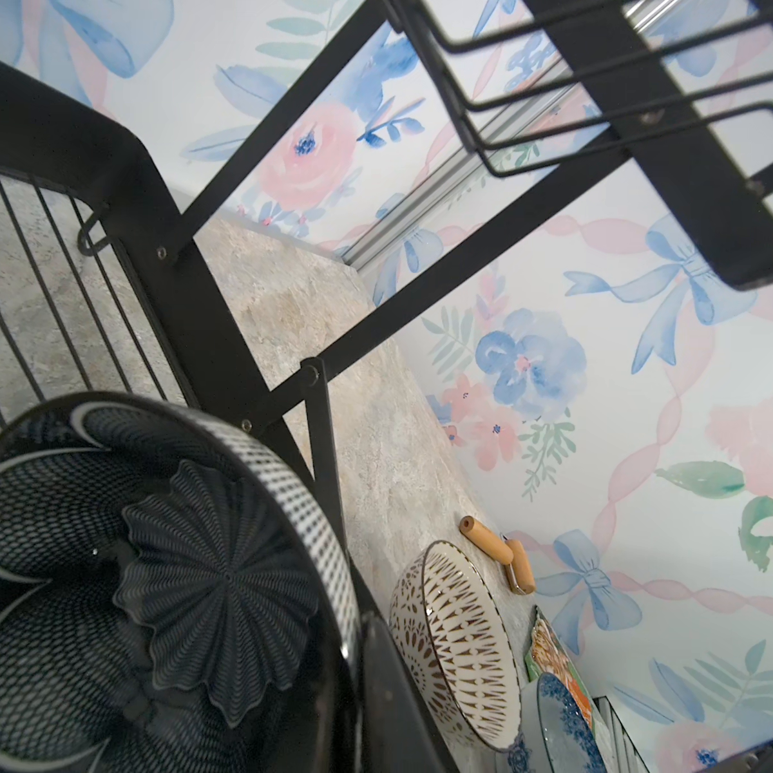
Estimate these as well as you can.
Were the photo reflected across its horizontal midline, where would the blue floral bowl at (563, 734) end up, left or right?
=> right
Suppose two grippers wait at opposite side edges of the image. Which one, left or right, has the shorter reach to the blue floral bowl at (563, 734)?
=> right
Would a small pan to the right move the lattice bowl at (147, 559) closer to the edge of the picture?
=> yes
